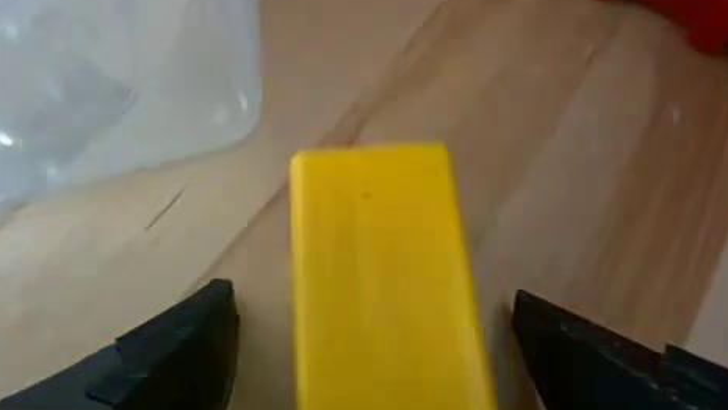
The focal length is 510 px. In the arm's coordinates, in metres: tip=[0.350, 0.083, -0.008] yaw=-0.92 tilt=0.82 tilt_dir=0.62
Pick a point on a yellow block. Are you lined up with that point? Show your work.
Yellow block: pixel (393, 316)
Where the gripper would land if it went straight down: (373, 301)
Gap right in the image ≈ 0.000 m
Gap up in the image ≈ -0.011 m
Image right, in the arm's axes = (cos(yaw), sin(yaw)) = (cos(-0.92), sin(-0.92)) = (0.606, -0.796)
Image up, in the arm's axes = (-sin(yaw), cos(yaw)) = (0.796, 0.606)
Move = gap right × image right + gap up × image up = 0.000 × (0.606, -0.796) + (-0.011) × (0.796, 0.606) = (-0.009, -0.007) m
New position = tip + move = (0.350, 0.083) + (-0.009, -0.007) = (0.341, 0.076) m
Distance to move = √((-0.009)² + (-0.007)²) = 0.011 m
Lined up (within 0.02 m)? 0.011 < 0.02, so yes
